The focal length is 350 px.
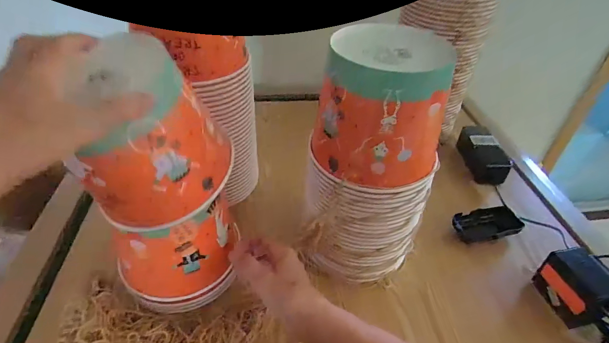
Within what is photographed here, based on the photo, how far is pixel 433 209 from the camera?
59.5 cm

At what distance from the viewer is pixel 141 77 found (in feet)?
0.91

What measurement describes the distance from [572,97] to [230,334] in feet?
4.66

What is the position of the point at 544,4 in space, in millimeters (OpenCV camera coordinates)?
(920, -639, 1343)

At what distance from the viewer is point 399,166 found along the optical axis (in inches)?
14.85

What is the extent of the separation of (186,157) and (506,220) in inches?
20.35

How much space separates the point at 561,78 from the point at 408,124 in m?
1.29

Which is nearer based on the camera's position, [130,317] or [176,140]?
[176,140]

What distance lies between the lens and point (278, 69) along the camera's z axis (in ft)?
3.08

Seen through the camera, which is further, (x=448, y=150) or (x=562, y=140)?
(x=562, y=140)

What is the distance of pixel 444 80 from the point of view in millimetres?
342

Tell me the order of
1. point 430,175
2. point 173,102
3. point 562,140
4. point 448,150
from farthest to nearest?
point 562,140 > point 448,150 > point 430,175 > point 173,102

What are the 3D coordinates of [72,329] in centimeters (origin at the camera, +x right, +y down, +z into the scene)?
(-27.6, 18.7, 41.6)

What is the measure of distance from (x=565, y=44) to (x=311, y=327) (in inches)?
56.66

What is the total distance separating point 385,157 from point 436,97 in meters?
0.08

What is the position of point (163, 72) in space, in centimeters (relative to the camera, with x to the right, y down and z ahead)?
(-12.2, -8.6, 30.4)

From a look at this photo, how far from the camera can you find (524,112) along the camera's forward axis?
1.48 meters

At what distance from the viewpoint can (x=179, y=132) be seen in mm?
320

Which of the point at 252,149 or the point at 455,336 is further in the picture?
the point at 252,149

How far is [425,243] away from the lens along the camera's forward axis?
0.56 metres

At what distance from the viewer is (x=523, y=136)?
1.50 meters

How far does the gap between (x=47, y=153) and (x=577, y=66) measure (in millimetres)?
1530

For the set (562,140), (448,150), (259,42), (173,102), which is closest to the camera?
(173,102)
